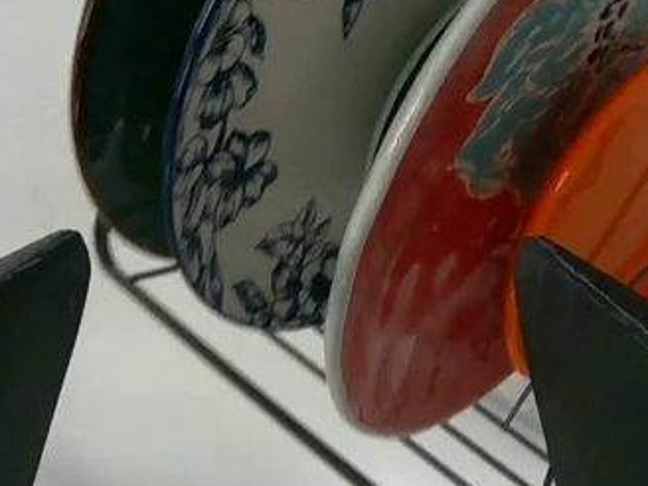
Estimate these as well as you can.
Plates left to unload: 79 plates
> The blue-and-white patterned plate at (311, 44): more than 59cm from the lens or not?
No
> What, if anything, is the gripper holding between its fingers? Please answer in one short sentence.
The gripper is not holding anything.
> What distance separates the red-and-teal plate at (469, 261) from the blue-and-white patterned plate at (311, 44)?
I'd say 8.7cm.
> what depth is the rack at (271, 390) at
43.6cm or so.
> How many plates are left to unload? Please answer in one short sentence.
There are 79 plates left to unload.
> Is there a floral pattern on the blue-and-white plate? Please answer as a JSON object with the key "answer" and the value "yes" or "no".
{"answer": "yes"}
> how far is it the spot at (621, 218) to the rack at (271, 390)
approx 23.9cm
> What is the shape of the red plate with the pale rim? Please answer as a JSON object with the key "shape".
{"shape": "round"}
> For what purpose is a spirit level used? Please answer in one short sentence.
A spirit level is used to check whether a surface is level or plumb.
